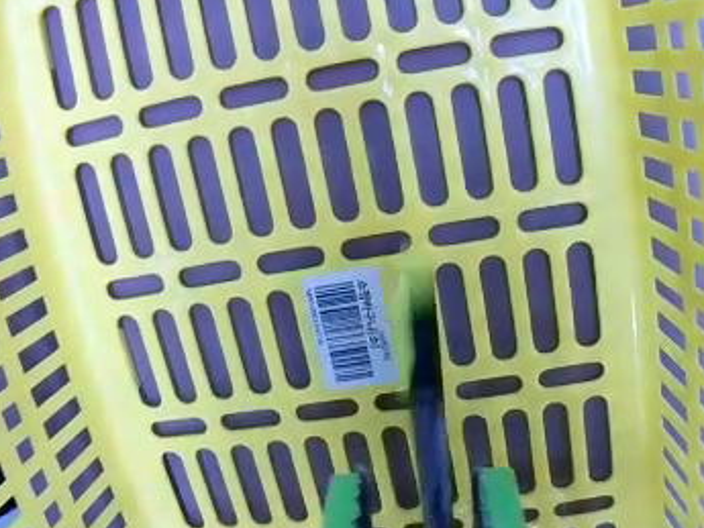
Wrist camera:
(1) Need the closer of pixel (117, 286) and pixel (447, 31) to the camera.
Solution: pixel (447, 31)
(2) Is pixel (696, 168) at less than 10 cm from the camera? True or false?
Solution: false
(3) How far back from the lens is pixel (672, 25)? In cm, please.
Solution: 15.8 cm
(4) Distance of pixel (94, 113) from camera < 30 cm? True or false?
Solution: true
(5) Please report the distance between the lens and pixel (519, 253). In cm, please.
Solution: 22.4 cm
